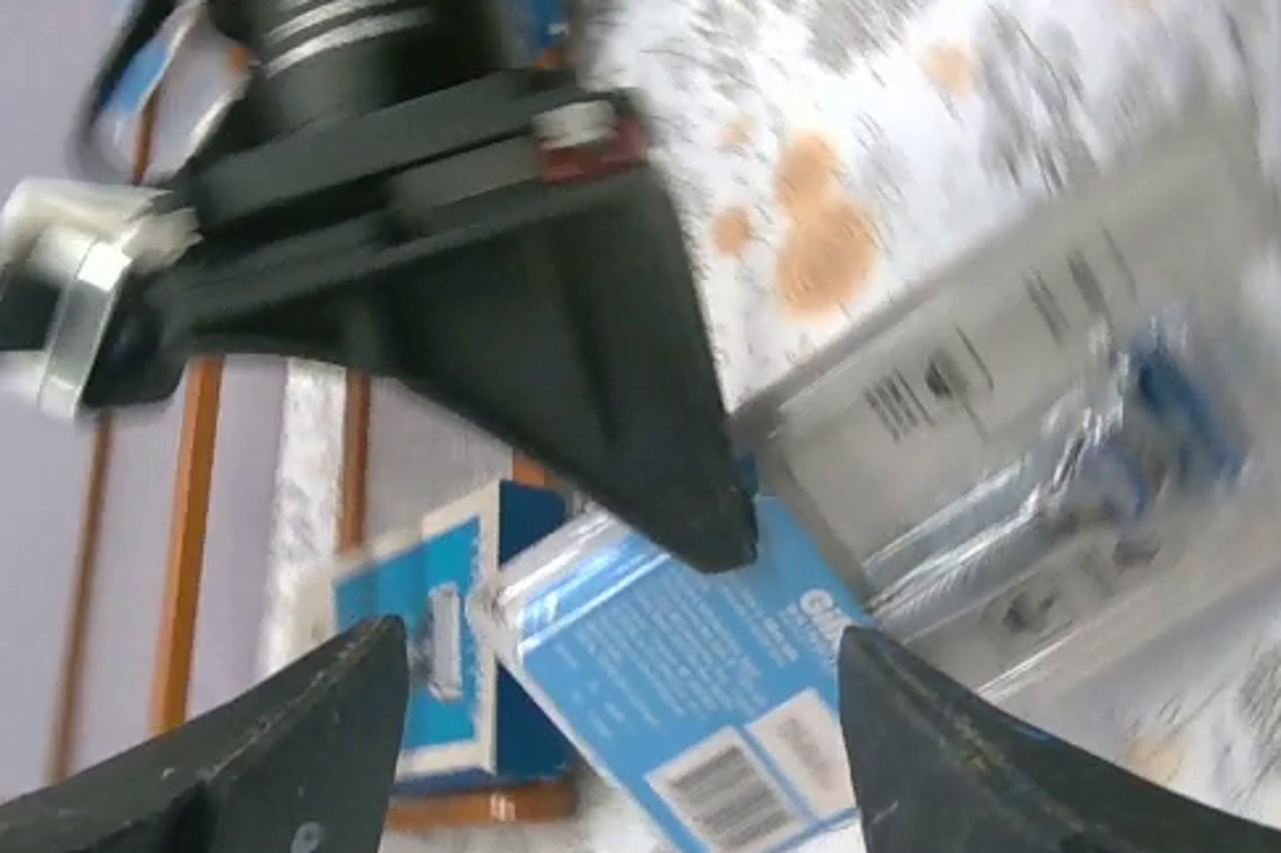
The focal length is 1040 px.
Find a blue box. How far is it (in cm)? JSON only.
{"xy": [476, 730], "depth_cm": 38.6}
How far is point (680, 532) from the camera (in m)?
0.21
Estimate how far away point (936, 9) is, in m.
0.38
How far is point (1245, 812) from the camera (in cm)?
25.5
